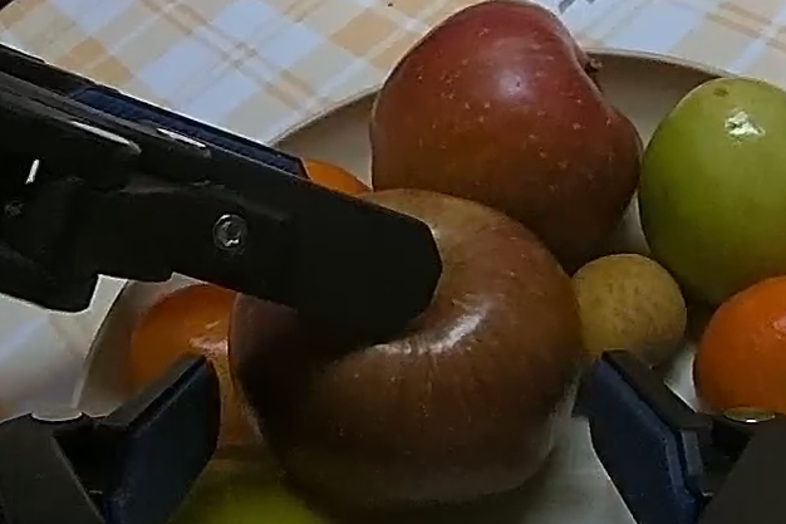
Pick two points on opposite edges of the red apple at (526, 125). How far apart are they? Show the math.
Physical span ≈ 5.9 cm
Edges: (394, 68), (638, 174)
Span in pixels = √((638 − 394)² + (174 − 68)²) = 266 px
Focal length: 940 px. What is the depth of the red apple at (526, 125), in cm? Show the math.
Depth = focal length × physical span ÷ span in pixels = 940 × 5.9 ÷ 266 = 20.8 cm
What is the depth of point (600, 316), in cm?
18.3
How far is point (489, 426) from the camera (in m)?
0.133
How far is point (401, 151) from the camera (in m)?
0.204
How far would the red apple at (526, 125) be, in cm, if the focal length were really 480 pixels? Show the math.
Depth = focal length × physical span ÷ span in pixels = 480 × 5.9 ÷ 266 = 10.6 cm
